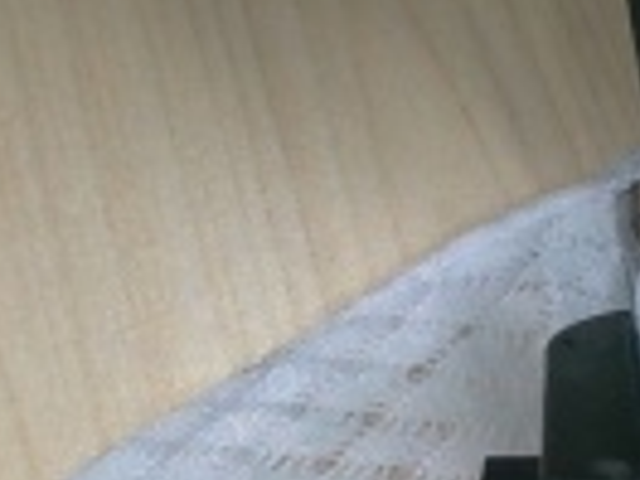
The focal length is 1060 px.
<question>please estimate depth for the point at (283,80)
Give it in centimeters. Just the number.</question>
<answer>13.7</answer>
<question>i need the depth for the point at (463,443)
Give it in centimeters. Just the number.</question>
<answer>11.4</answer>
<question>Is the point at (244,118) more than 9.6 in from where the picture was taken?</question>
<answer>nope</answer>
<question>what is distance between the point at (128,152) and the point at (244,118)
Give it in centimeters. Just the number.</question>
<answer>1.5</answer>
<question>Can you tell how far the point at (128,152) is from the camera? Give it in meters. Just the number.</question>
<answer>0.141</answer>
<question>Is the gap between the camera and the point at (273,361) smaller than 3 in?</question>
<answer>nope</answer>
